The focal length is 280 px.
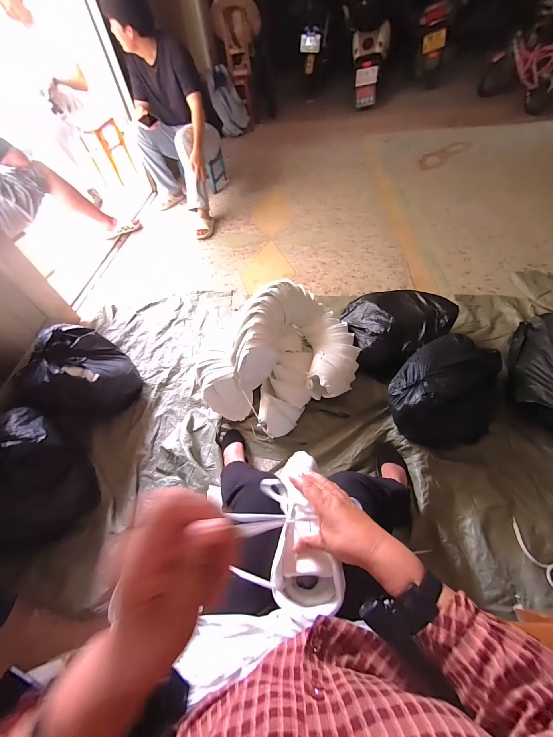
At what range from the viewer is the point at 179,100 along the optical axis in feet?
5.969

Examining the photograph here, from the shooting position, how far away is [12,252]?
111.7 centimetres

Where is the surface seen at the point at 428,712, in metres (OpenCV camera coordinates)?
(0.119, 0.271, 0.219)

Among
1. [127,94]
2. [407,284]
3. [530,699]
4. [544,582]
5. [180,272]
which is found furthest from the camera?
[127,94]

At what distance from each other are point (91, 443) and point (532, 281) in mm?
2154

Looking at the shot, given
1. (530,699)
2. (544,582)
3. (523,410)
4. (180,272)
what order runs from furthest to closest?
(180,272) → (523,410) → (544,582) → (530,699)

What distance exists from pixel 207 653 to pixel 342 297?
1.429 metres

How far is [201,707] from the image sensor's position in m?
0.337

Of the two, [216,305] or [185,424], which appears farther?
[216,305]

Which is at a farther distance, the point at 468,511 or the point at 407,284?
the point at 407,284

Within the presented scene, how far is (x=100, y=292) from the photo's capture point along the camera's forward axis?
63.06 inches

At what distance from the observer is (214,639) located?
38.1 cm

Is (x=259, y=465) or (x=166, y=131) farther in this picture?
(x=166, y=131)

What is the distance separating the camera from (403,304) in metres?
1.173

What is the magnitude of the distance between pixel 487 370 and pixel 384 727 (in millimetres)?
1003

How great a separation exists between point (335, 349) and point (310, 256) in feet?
2.978

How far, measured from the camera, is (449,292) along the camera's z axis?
4.964 ft

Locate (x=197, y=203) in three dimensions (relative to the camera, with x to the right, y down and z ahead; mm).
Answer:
(-541, -1131, 1903)

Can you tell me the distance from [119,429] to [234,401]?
0.457 meters

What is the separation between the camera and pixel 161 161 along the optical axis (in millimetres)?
2073

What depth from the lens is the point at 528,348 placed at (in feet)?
3.588

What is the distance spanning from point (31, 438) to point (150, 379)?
481mm

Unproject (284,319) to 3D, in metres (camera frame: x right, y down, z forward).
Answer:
(0.031, -0.194, 1.099)
